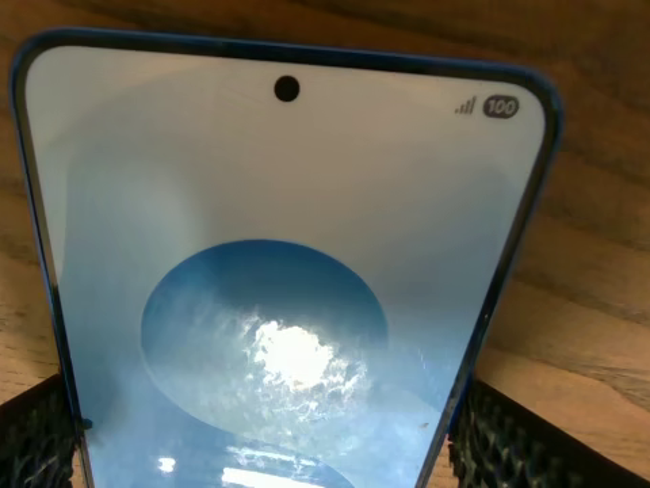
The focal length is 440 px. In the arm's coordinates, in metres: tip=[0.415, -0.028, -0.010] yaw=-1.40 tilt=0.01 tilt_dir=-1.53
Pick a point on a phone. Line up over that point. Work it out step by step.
Phone: at (279, 229)
Spot straight below the gripper: (264, 400)
Error right in the image: about 0.002 m
Error up in the image: about 0.044 m
Image right, in the arm's axes = (cos(yaw), sin(yaw)) = (cos(-1.40), sin(-1.40)) = (0.170, -0.985)
Image up, in the arm's axes = (-sin(yaw), cos(yaw)) = (0.985, 0.170)
Move = error right * image right + error up * image up = 0.002 * (0.170, -0.985) + 0.044 * (0.985, 0.170) = (0.044, 0.006) m
New position = tip + move = (0.415, -0.028) + (0.044, 0.006) = (0.459, -0.022) m
Distance to move = sqrt(0.044^2 + 0.006^2) = 0.044 m
Lined up to begin with (within 0.02 m)? 0.044 >= 0.02, so no
